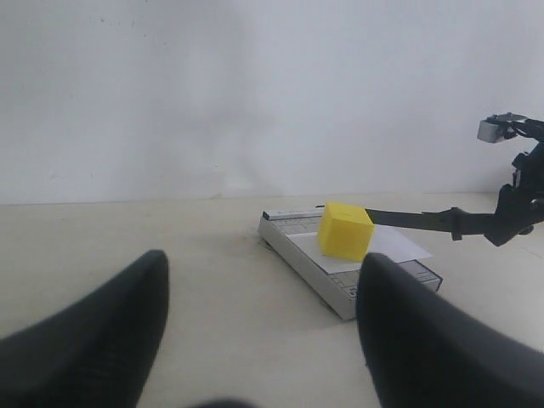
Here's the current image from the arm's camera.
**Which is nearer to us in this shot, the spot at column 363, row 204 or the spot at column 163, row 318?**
spot at column 163, row 318

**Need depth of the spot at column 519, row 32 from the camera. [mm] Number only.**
969

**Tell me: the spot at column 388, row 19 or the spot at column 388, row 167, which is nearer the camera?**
spot at column 388, row 19

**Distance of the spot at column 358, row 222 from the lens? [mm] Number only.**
578

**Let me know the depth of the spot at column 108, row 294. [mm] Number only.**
86

